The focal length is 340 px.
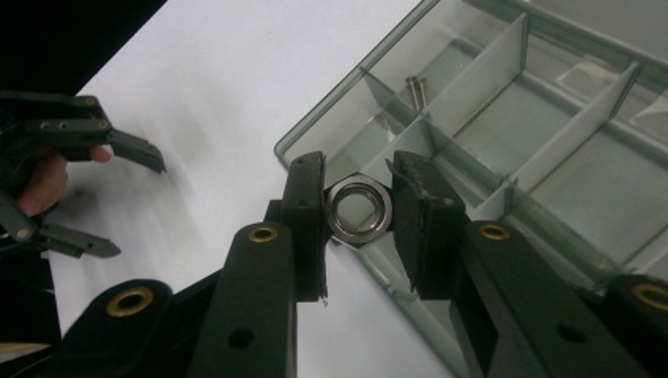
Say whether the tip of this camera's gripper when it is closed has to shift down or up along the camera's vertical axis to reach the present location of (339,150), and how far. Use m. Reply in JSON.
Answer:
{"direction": "up", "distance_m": 0.031}

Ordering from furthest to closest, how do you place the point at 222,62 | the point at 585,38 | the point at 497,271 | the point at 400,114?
the point at 222,62 → the point at 400,114 → the point at 585,38 → the point at 497,271

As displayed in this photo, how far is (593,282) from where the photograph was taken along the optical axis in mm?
140

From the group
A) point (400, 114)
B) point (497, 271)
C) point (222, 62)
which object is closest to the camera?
point (497, 271)

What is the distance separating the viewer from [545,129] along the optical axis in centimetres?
17.0

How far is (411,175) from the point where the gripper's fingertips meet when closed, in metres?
0.028

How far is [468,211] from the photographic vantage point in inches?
6.79

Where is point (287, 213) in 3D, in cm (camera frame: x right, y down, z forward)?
(-1.0, 0.6, 7.8)

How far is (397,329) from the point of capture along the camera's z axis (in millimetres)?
167

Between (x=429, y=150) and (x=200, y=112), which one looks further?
(x=200, y=112)

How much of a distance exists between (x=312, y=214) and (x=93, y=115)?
0.243m

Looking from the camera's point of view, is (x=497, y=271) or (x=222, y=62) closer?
(x=497, y=271)

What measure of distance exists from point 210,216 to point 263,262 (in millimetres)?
195

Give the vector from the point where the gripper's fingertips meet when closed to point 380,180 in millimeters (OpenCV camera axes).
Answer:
(15, -11, 59)

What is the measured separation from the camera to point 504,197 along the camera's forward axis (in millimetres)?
141

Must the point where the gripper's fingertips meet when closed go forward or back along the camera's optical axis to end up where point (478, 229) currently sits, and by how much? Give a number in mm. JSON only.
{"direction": "back", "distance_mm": 37}

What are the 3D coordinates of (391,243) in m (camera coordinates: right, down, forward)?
(0.031, 0.029, 0.183)

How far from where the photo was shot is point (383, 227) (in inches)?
3.87

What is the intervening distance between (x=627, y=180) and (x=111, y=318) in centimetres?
19.1

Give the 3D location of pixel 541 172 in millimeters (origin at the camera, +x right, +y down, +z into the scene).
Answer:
(92, -7, 151)

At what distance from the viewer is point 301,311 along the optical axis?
0.191 metres

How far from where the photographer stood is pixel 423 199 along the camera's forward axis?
79 millimetres

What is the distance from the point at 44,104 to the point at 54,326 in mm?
324

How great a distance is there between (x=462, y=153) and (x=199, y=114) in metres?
0.227

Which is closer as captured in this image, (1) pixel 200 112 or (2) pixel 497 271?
(2) pixel 497 271

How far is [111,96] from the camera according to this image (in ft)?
1.201

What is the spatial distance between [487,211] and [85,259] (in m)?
0.319
